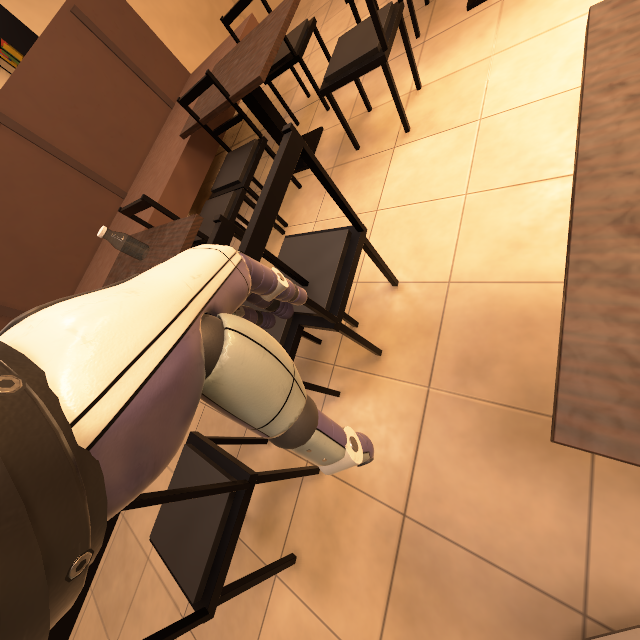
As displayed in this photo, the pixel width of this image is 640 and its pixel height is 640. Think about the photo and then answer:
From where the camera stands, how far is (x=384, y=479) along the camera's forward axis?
1.113 metres

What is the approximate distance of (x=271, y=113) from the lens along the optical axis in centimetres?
211.6

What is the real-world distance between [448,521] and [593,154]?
1114 mm

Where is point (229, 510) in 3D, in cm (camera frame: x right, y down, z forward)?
(-31.3, 65.9, 92.0)

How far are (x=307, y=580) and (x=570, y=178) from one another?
2.038 metres

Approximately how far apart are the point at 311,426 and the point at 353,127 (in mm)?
2587

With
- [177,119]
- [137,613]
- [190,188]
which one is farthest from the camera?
[177,119]

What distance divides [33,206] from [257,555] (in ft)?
10.960

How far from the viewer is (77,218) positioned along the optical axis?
8.647 ft

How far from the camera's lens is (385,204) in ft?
5.406

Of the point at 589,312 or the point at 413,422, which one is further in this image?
the point at 413,422

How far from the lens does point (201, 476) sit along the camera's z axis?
101.6 centimetres

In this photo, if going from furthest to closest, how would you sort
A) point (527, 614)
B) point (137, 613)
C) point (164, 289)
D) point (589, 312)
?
point (137, 613), point (527, 614), point (589, 312), point (164, 289)

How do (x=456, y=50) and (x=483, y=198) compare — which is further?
(x=456, y=50)

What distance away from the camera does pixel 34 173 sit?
2388 millimetres

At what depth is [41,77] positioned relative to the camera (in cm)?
237.1

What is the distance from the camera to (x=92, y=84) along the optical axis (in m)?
2.635

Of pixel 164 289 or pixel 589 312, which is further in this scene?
pixel 589 312

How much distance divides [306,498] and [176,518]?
1.827 feet

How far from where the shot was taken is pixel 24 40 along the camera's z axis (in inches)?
97.64

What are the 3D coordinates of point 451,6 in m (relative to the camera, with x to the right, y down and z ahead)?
(0.971, -2.316, 1.965)

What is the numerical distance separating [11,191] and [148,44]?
7.228ft

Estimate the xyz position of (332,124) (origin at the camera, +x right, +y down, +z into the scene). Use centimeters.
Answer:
(10.9, -170.8, 232.4)
